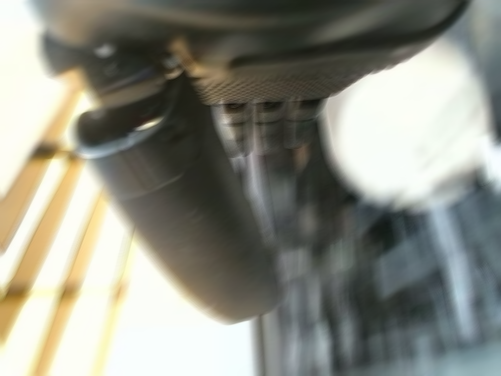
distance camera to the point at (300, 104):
130mm.
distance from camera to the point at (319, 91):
79mm.
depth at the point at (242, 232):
74mm.
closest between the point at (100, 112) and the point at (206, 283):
The point at (100, 112).
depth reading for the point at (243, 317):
97mm.
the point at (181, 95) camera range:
51mm.
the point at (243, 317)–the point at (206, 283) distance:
31mm.
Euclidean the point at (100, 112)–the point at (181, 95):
20mm.
